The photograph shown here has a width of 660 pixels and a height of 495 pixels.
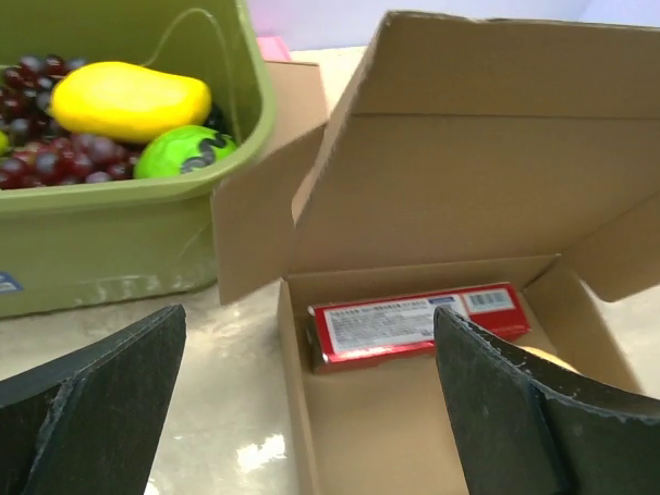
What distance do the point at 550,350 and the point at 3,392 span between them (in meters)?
0.41

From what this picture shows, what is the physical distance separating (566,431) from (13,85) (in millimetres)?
488

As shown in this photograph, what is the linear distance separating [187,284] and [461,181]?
22.1 cm

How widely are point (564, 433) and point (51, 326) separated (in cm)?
37.1

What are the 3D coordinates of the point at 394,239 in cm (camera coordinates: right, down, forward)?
(4.4, -0.5, 29.2)

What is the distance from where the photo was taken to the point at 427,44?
0.15 meters

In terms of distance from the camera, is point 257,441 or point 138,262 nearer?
point 138,262

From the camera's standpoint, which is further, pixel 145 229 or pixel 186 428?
pixel 186 428

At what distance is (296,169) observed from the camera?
0.23 meters

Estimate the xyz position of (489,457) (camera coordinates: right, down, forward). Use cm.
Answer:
(3.7, 4.9, 9.7)

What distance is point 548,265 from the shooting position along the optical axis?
0.39 m

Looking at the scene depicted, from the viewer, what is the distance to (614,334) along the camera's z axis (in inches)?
16.59

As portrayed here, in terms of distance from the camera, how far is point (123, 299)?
1.165 feet

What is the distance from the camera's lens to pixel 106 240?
256 mm

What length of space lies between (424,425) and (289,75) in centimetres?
38.7

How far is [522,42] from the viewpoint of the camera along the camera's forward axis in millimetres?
154

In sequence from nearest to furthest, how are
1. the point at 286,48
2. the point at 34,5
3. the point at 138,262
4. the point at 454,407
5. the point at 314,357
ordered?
1. the point at 454,407
2. the point at 138,262
3. the point at 314,357
4. the point at 34,5
5. the point at 286,48

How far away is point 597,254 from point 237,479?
32.8 cm

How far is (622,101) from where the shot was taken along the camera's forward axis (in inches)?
7.69

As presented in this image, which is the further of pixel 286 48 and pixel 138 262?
pixel 286 48

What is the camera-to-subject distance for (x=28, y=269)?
26.2 cm

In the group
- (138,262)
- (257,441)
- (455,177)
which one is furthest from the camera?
(257,441)

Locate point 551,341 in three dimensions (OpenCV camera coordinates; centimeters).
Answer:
(20.8, 8.8, 39.4)
